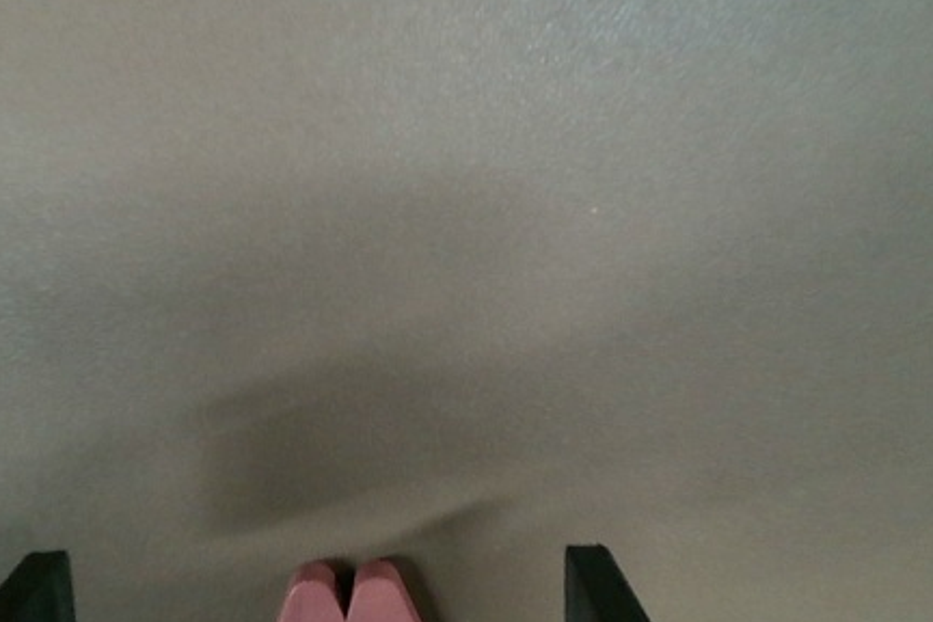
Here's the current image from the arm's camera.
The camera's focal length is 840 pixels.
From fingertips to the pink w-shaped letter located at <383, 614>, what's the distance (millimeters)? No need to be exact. 24 millimetres
